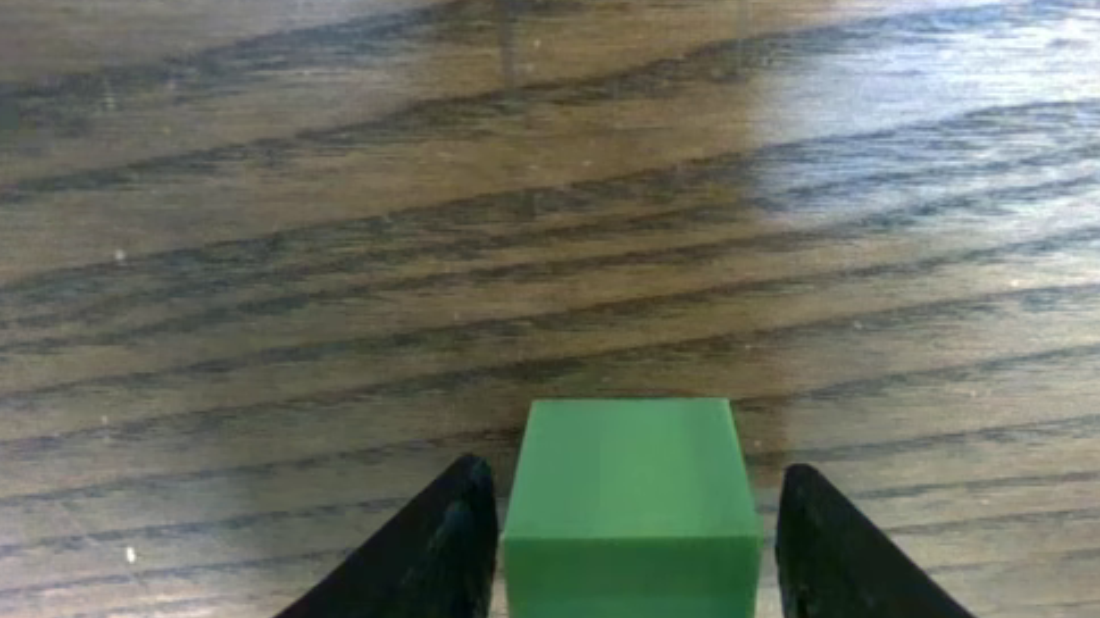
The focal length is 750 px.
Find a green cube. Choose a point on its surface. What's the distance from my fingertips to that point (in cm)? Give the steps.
Where the fingertips would meet: pixel (635, 502), depth: about 9.9 cm
Green cube: pixel (632, 535), depth: about 7.4 cm
Forward = object depth - fingertip depth = 7.4 - 9.9 = -2.5 cm
Right of the fingertips: about 0.0 cm
Down from the fingertips: about -0.4 cm
Straight-line distance = sqrt(forward^2 + right^2 + down^2) = sqrt((-2.5)^2 + 0.0^2 + (-0.4)^2) = 2.5 cm
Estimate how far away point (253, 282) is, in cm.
9.2
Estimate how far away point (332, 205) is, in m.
0.09
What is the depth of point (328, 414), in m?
0.10
